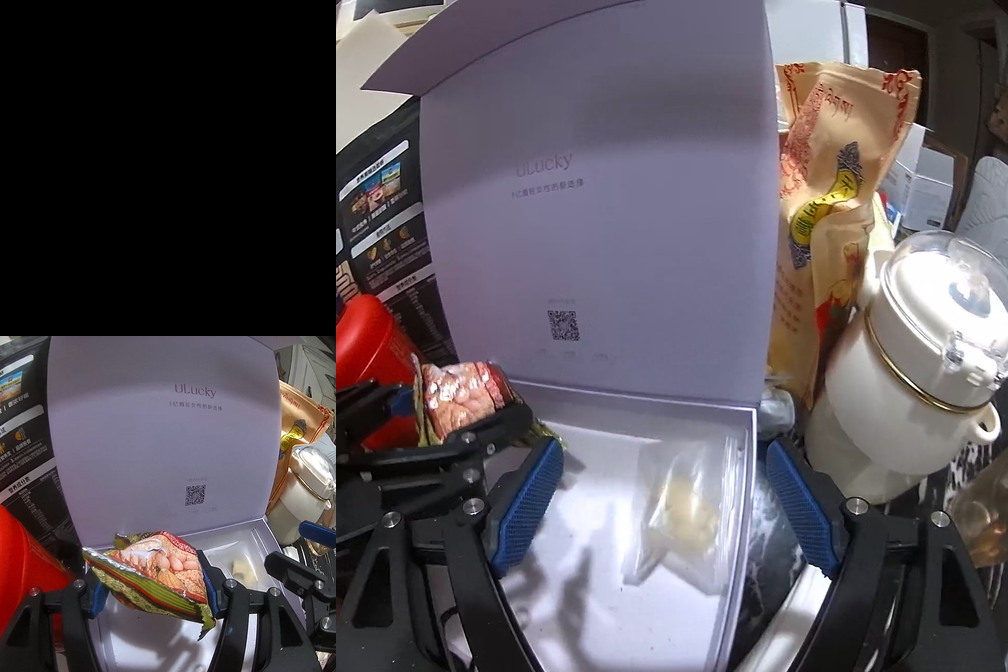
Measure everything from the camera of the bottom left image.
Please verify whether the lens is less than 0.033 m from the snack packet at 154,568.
no

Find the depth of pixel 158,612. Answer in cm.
I'd say 6.9 cm.

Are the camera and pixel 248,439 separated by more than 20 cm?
no

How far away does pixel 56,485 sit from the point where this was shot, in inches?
Depth: 4.6 in.

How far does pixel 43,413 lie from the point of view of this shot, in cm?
That's 7.6 cm.

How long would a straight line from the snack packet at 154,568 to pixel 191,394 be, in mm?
Looks like 121 mm.

